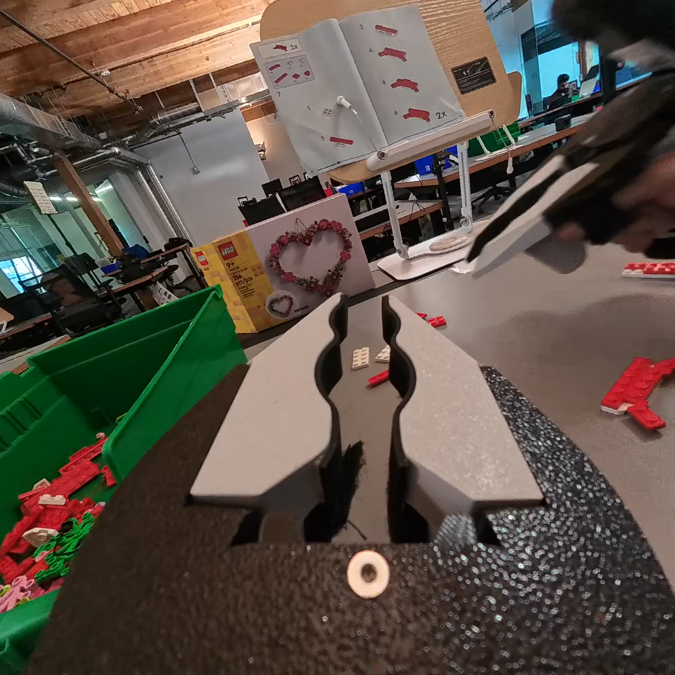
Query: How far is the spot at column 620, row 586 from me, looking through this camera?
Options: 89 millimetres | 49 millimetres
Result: 49 millimetres
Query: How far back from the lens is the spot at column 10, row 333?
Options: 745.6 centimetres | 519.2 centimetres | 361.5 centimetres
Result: 361.5 centimetres
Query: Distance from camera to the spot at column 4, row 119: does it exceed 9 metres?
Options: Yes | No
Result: No
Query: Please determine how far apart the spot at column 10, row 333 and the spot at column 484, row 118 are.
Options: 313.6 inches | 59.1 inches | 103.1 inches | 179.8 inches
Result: 179.8 inches
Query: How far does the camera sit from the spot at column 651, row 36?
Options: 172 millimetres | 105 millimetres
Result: 172 millimetres
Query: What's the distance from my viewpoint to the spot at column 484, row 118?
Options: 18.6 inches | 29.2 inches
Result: 18.6 inches
